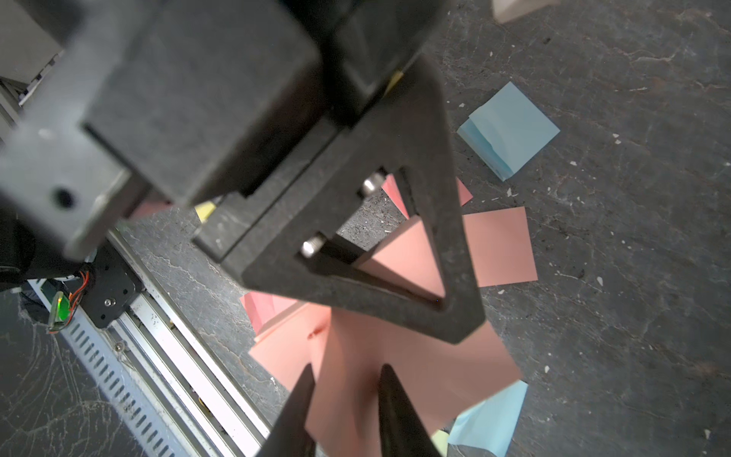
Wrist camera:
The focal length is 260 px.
Of the surface at (x=416, y=330) and the surface at (x=131, y=299), the more distant from the viewpoint is the surface at (x=131, y=299).
The distance between the lens and the surface at (x=154, y=274) is 328 millimeters.
In this photo, of the surface at (x=249, y=438) and the surface at (x=324, y=226), the more distant one is the surface at (x=249, y=438).
distance from the surface at (x=154, y=274) to the surface at (x=416, y=330) is roughly 367 millimeters
The picture puts the surface at (x=655, y=433) at a depth of 259 millimeters.
The surface at (x=529, y=62) is at a depth of 308 millimeters.
